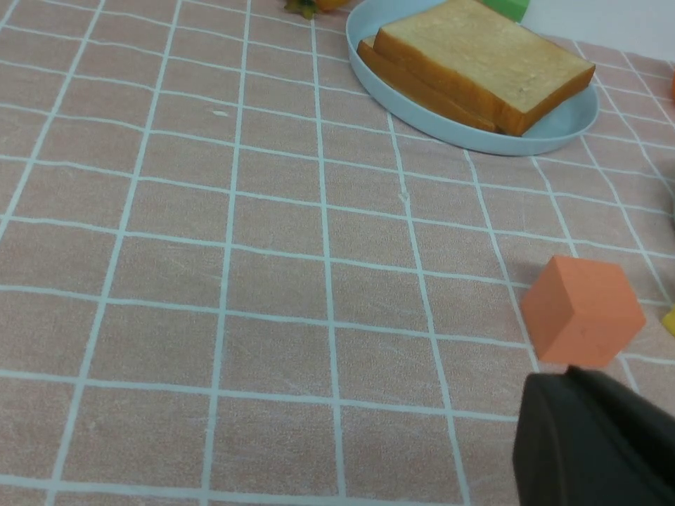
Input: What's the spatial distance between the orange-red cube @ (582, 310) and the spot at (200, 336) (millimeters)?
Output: 172mm
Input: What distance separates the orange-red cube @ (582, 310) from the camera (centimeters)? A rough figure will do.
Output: 29cm
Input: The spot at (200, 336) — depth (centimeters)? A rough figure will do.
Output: 28cm
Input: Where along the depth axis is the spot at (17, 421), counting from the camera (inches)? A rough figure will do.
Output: 9in
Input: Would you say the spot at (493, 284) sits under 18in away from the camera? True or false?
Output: true
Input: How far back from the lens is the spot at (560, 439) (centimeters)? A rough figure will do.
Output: 9cm
